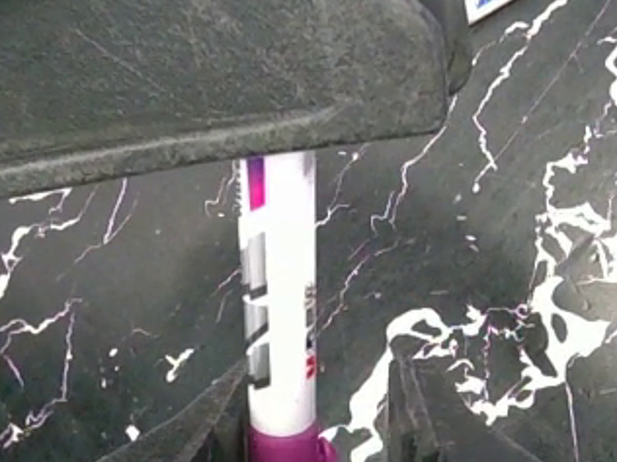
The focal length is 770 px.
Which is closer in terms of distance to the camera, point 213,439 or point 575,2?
point 213,439

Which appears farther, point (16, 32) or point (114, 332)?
point (114, 332)

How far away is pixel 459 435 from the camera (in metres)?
0.097

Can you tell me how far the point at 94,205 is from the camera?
0.334 meters

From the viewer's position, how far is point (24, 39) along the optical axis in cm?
8.8

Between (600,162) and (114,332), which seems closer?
(600,162)

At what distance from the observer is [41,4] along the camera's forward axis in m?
0.086

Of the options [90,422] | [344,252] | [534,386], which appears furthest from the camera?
[90,422]

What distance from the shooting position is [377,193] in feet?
0.920

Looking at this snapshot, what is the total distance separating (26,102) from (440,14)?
4.9 centimetres

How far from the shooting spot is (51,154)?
0.294 ft

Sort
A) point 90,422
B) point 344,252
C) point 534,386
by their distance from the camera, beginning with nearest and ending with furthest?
point 534,386, point 344,252, point 90,422

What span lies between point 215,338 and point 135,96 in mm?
219

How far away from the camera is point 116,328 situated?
0.319 meters

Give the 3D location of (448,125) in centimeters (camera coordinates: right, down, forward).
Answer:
(5.0, -3.7, 27.4)

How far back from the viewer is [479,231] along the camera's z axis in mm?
262

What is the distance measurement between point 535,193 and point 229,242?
118 mm

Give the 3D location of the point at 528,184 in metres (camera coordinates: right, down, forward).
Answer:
(0.075, -0.016, 0.258)

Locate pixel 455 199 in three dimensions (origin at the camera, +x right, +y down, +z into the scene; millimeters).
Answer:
(52, -11, 268)

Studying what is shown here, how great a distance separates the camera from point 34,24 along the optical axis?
0.087 meters

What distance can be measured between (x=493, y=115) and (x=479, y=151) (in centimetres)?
1.3

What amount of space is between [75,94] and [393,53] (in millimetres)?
36
